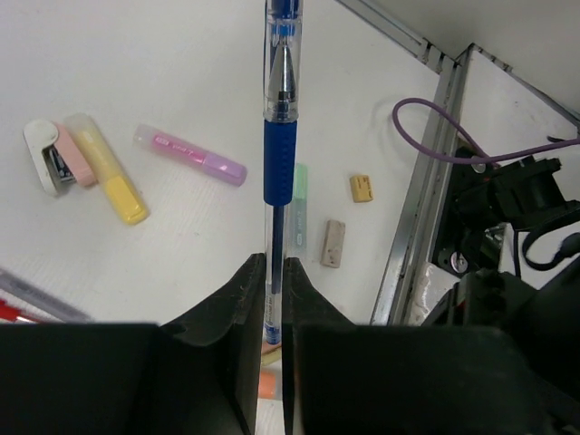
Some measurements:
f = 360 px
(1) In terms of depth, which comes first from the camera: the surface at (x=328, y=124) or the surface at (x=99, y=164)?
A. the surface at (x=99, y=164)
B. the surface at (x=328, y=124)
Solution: A.
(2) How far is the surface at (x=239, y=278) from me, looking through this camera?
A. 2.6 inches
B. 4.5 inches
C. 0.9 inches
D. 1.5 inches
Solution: B.
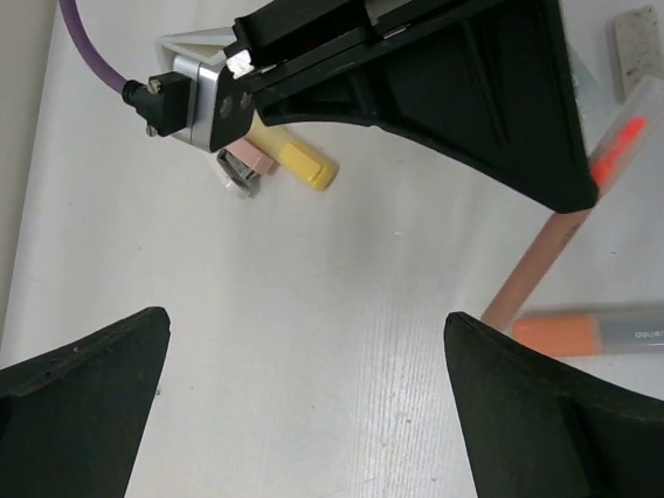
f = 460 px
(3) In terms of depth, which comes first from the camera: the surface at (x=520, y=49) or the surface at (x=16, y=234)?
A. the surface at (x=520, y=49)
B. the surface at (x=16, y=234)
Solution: A.
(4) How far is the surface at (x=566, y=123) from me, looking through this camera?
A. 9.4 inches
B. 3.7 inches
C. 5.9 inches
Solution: C.
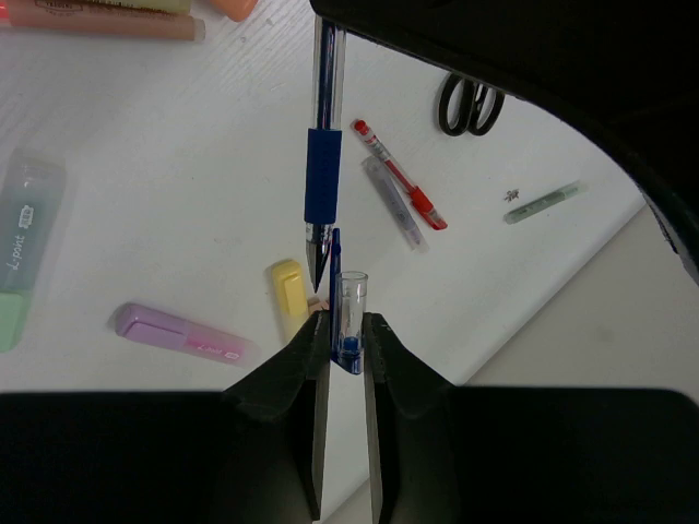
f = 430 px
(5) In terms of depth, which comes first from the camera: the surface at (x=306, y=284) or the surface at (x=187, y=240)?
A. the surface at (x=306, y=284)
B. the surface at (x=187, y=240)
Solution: B.
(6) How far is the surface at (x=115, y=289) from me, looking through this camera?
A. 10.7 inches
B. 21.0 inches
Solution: A.
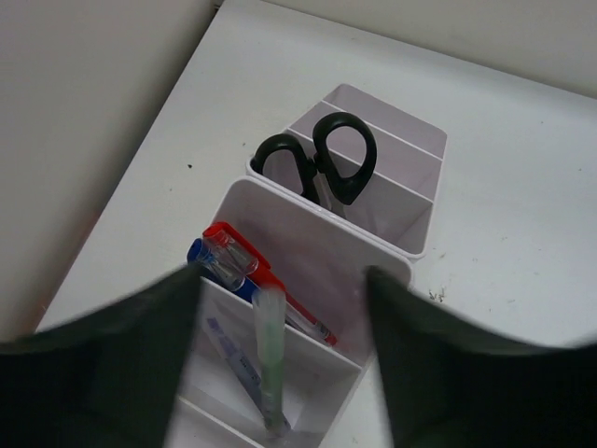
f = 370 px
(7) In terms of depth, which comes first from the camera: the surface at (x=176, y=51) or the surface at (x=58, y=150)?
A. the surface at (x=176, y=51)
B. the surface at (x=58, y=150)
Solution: B.
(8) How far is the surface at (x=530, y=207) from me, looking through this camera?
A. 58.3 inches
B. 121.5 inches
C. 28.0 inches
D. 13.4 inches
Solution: D.
